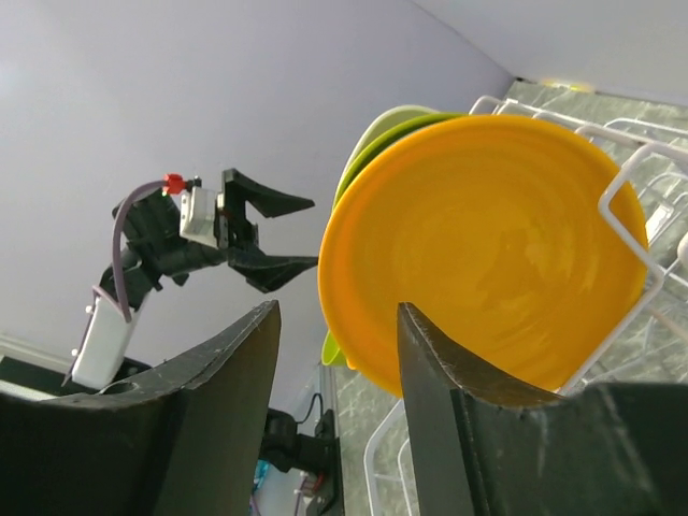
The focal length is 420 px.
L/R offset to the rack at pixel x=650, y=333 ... Right by 10 in
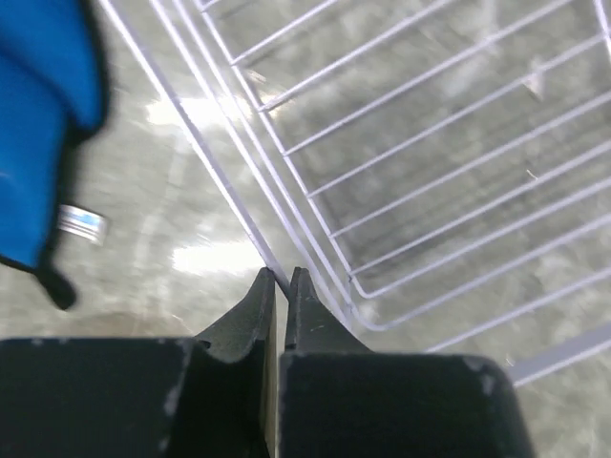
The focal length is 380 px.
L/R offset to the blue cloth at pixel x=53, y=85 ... Left by 6 in
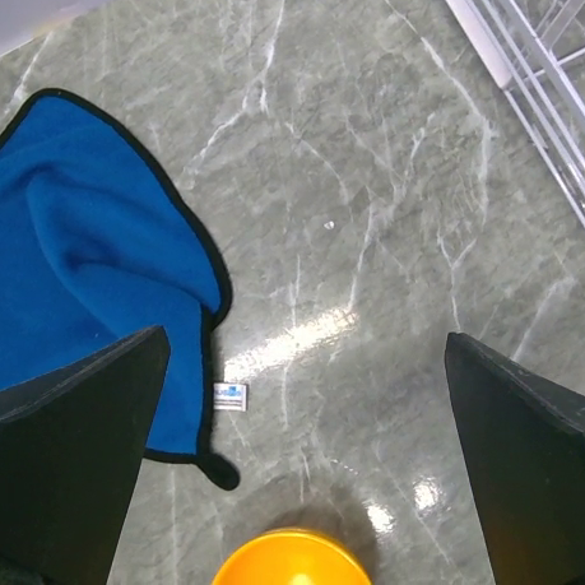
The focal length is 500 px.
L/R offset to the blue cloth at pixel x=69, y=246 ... Left by 7 in
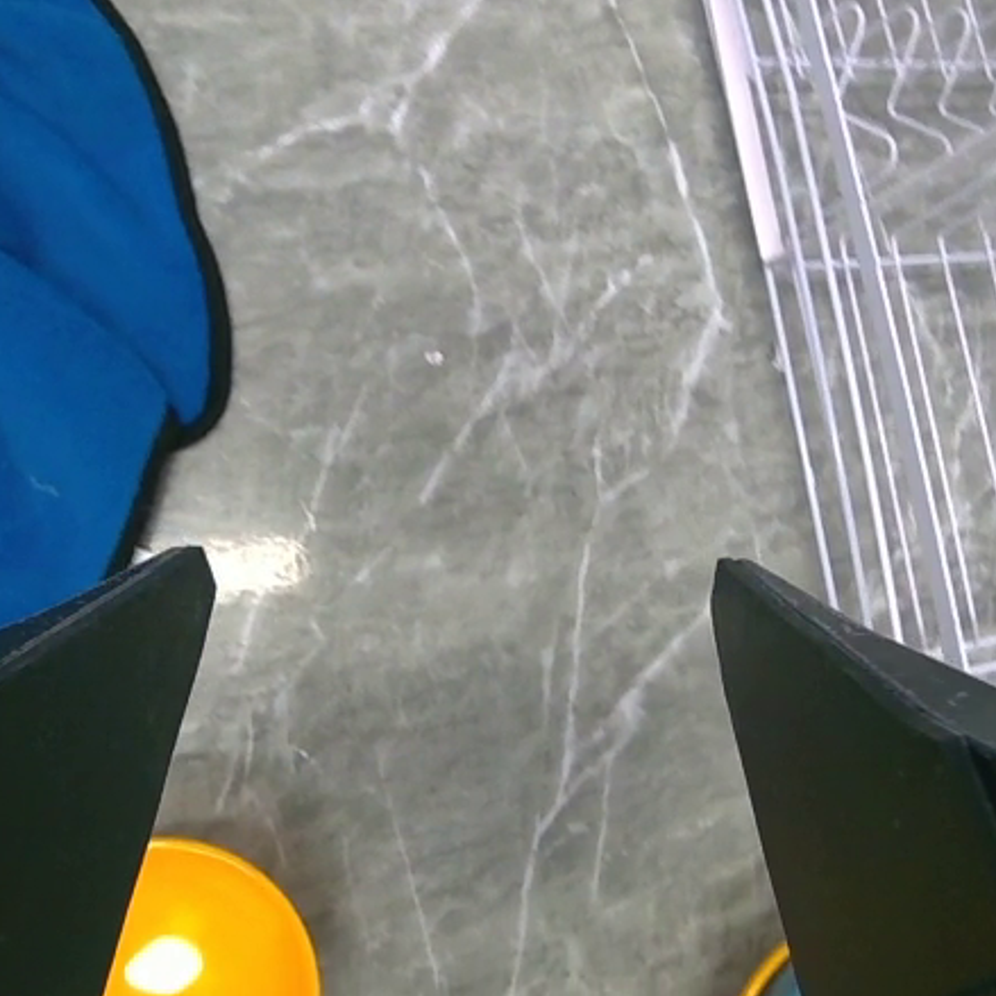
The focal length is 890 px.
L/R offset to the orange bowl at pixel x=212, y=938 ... Left by 4 in
